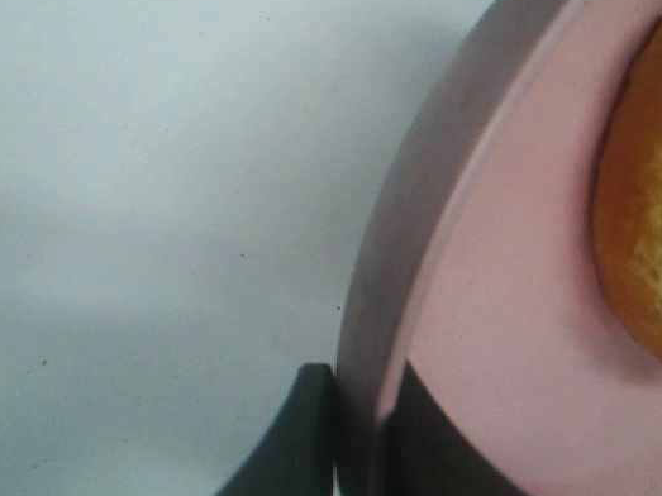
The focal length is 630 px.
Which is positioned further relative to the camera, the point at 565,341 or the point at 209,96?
the point at 209,96

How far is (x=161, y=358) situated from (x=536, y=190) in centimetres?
14.7

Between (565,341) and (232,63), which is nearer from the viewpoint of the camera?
(565,341)

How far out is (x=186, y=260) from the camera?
0.715 ft

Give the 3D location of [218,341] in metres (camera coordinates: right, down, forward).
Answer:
(-0.042, 0.035, 0.236)

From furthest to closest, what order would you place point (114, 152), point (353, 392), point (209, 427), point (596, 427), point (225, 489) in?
point (209, 427) → point (114, 152) → point (596, 427) → point (353, 392) → point (225, 489)

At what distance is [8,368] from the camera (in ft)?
0.647

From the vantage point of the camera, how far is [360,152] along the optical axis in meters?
0.244

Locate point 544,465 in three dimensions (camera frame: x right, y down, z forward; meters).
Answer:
(0.054, 0.055, 0.161)

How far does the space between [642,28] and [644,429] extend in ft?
0.362

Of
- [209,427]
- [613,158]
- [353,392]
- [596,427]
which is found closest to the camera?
[353,392]

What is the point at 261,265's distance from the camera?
235 millimetres

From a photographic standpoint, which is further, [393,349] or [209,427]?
[209,427]

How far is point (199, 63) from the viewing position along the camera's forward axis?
0.200 m

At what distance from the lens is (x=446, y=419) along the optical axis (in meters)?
0.096

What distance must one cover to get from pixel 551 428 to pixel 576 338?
24mm

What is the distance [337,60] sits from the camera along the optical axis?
22.6 centimetres

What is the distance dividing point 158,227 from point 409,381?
13.0 centimetres

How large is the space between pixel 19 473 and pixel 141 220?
3.62 inches

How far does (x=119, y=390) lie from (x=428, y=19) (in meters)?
0.177

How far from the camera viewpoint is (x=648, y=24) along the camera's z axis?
13.5 cm

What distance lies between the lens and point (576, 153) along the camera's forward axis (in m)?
0.140

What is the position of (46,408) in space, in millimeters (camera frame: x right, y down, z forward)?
(-92, 52, 208)
